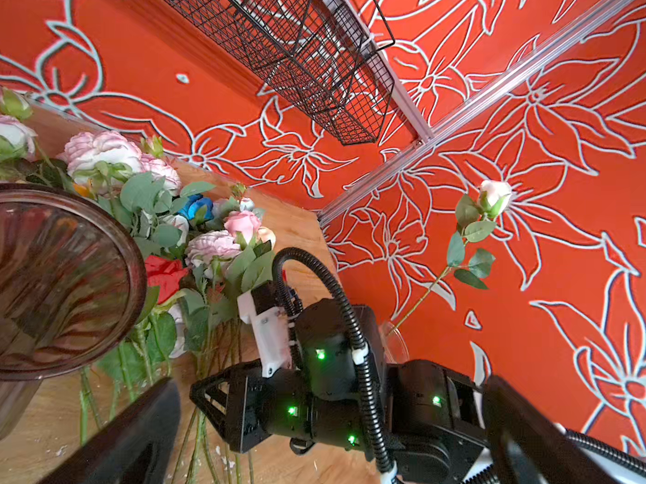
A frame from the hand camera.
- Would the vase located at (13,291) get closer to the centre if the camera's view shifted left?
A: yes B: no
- A
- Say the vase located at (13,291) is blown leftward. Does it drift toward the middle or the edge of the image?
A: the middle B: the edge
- B
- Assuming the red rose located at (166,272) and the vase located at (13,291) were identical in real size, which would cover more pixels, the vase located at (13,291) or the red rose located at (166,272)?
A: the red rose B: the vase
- B
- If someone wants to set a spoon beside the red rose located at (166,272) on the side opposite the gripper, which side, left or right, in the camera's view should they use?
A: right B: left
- B
